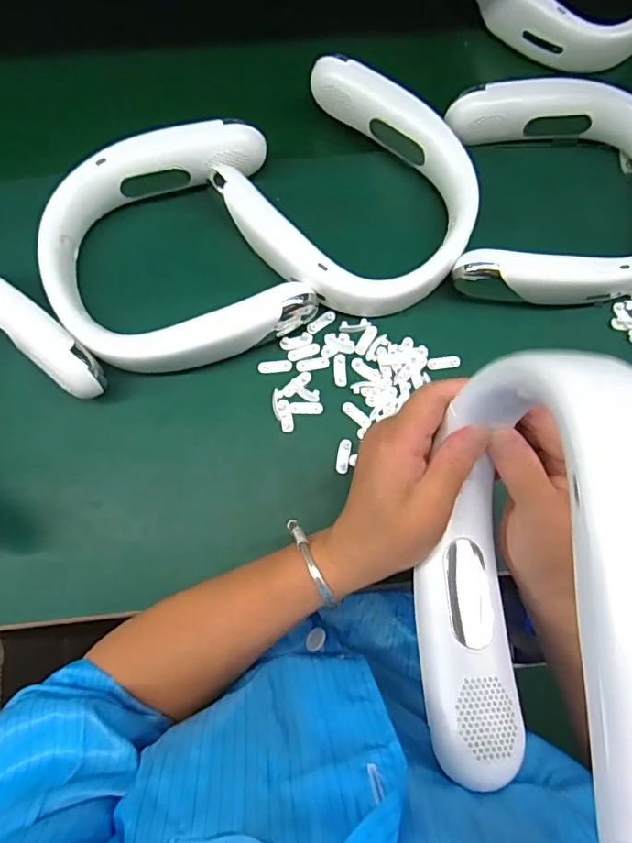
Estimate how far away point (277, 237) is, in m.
0.43
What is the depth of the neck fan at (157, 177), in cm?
43.3
